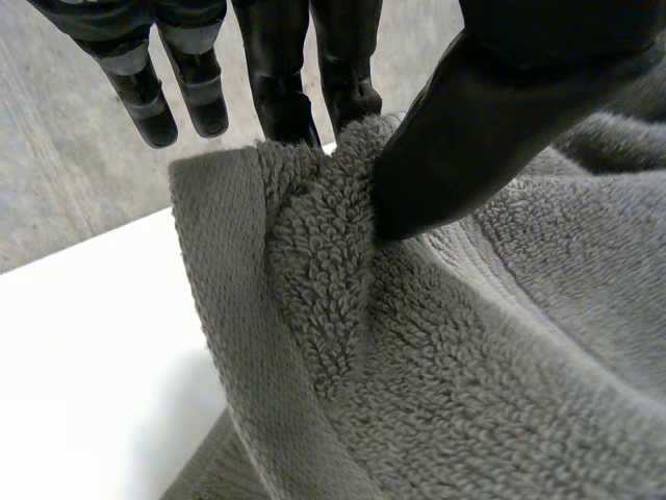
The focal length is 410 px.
Query: Calculate the distance from the spot at [151, 40] to the spot at [14, 152]. Give it in centimeters.
Result: 22.2 cm
Query: Give me the direct distance from the spot at [56, 153] to the spot at [31, 326]. Give it in centimeters.
Result: 25.3 cm
Query: From this vantage point, how far off is the spot at [388, 54]? Give it in centimeters.
Result: 85.5 cm
Query: Estimate the distance that separates the spot at [388, 54] and the spot at [188, 138]. Give it in centimeters.
Result: 48.7 cm
Query: Checking: how far is the spot at [14, 152] from my camera right now? Give it in centimeters.
Result: 45.9 cm
